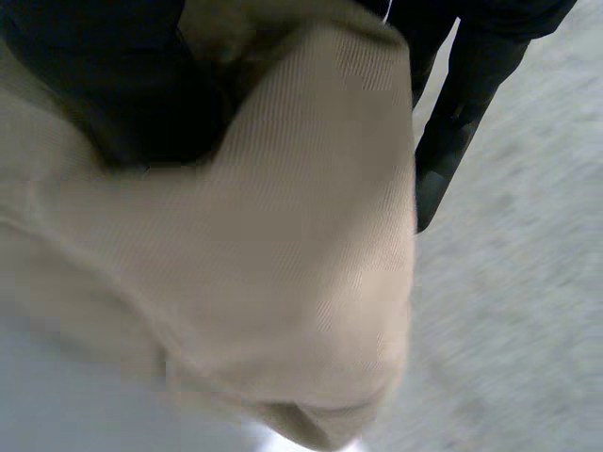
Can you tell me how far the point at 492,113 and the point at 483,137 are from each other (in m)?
0.04

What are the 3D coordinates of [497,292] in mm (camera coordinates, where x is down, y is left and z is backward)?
(101, -289, -534)

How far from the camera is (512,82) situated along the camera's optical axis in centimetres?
59.6

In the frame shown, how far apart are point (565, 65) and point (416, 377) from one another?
53.8 cm

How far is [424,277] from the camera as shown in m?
0.57

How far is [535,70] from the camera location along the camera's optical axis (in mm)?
591

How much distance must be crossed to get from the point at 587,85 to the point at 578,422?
486 millimetres

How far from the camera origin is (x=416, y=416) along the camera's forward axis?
1.728 feet

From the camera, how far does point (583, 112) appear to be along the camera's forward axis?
21.99 inches

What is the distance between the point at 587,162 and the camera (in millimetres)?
542

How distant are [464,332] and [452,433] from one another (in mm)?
138

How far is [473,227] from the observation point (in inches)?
22.16

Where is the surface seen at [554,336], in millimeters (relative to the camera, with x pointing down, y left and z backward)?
(156, -352, -504)

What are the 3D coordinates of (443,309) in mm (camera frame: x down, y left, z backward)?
(128, -215, -549)

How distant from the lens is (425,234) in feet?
1.90

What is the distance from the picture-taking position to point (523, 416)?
1.618 feet

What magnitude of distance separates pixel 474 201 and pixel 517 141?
118 millimetres

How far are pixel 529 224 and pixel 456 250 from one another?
0.11 m
